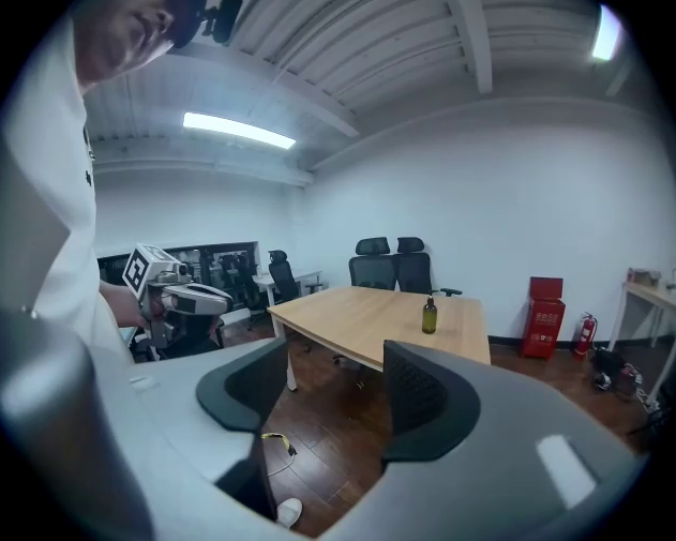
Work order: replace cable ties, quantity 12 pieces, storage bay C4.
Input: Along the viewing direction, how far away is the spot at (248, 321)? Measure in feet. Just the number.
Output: 6.8
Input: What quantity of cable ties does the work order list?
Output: The work order lists 12 pieces.
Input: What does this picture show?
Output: A fisheye view of an office-like room with a light wooden table, black office chairs, a red box and fire extinguisher by the wall, and a person in a white shirt at the left, with gripper jaws in the foreground.
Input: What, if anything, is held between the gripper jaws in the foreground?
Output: The gripper jaws in the foreground are open and holding nothing.
